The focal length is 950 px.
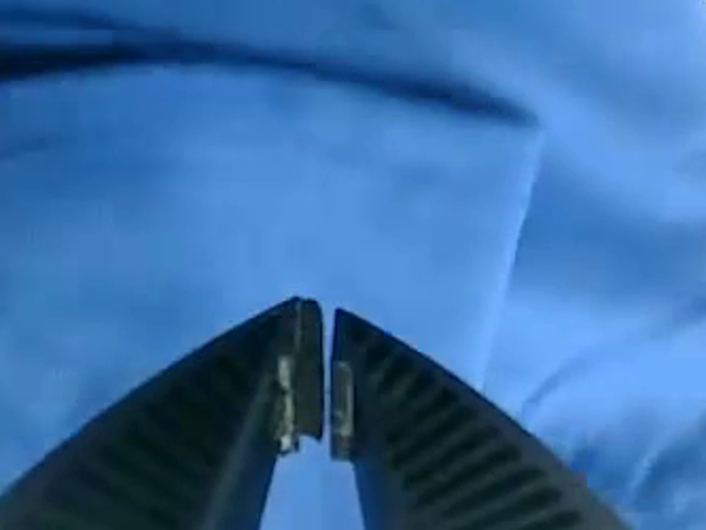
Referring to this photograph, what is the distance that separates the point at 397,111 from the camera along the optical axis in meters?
0.15

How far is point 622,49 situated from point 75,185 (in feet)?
0.30

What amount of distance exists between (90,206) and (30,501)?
0.238ft

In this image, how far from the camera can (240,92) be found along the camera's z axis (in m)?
0.15

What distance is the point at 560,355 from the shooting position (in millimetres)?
171

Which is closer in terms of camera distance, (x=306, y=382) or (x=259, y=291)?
(x=306, y=382)

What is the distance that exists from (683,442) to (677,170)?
5.4cm

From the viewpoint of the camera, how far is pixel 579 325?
17.0cm

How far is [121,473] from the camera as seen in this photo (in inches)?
3.89

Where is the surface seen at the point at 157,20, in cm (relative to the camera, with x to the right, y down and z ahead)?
(-3.1, -3.9, 15.0)

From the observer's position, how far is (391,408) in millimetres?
111

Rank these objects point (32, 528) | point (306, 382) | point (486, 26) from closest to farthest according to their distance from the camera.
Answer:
point (32, 528) → point (306, 382) → point (486, 26)

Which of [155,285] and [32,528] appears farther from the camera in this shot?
[155,285]

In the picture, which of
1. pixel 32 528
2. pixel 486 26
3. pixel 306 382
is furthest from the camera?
pixel 486 26

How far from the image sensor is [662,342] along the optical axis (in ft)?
0.57

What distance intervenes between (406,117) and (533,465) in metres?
0.07

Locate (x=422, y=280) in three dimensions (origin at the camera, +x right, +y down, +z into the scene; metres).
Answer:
(0.012, 0.003, 0.163)

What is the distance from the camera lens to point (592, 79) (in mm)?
153

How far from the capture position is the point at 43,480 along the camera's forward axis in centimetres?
9.7

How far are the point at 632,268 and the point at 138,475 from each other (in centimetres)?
10.0

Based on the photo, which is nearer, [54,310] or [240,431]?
[240,431]

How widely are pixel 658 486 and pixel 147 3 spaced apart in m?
0.13

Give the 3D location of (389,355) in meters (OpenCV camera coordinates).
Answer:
(0.005, 0.011, 0.121)
